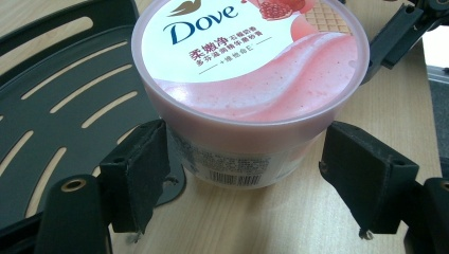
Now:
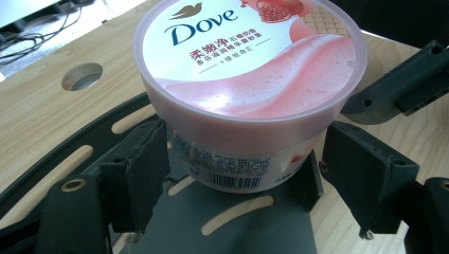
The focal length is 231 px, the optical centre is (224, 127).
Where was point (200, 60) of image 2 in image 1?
moved
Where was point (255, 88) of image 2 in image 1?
moved
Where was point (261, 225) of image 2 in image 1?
[127, 110]
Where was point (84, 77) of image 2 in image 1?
out of view
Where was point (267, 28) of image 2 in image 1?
moved
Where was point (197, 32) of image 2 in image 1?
moved
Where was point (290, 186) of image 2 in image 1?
hidden
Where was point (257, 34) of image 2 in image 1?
moved
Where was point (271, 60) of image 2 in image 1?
moved
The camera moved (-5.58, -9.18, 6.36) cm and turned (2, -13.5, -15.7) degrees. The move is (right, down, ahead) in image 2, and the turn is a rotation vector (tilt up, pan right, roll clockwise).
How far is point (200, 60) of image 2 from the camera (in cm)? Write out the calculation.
In image 1: it moved, so can't triangulate
Estimated depth ≈ 7.8 cm
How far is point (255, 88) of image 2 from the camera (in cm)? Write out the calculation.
In image 1: it moved, so can't triangulate
Estimated depth ≈ 7.1 cm
